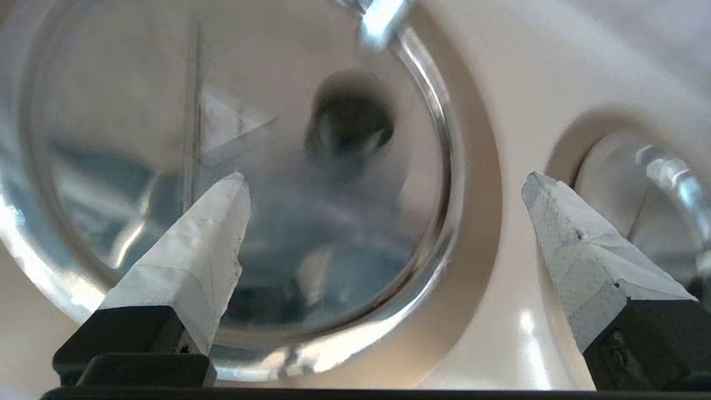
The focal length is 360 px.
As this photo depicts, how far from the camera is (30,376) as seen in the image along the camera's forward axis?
139 mm

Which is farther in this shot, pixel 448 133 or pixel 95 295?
pixel 448 133

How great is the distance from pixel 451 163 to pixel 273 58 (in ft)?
0.46

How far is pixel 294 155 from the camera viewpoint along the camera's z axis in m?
0.21

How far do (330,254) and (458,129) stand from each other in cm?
13.8

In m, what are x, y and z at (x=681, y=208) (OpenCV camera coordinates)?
(0.324, 0.004, 0.356)

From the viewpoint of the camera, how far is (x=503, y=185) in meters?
0.28

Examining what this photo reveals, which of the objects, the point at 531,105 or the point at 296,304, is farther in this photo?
the point at 531,105

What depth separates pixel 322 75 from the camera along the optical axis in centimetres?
23.3

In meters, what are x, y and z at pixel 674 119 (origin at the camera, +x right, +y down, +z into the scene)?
(0.340, -0.091, 0.382)

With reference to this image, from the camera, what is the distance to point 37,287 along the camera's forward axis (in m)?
0.14

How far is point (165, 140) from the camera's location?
185 millimetres

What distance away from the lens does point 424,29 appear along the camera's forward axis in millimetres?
274

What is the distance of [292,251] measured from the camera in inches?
7.76

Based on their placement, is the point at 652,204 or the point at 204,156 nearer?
the point at 204,156

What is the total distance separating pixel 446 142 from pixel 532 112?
0.333ft

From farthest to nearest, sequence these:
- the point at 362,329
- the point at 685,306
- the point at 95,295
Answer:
the point at 362,329
the point at 95,295
the point at 685,306

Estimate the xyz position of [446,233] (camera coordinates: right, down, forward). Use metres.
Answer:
(0.060, 0.019, 0.241)

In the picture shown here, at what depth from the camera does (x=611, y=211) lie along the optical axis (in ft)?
1.02

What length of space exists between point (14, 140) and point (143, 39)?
7.9 centimetres

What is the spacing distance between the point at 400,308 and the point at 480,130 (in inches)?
5.97

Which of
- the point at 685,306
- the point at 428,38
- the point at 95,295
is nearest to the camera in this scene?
the point at 685,306
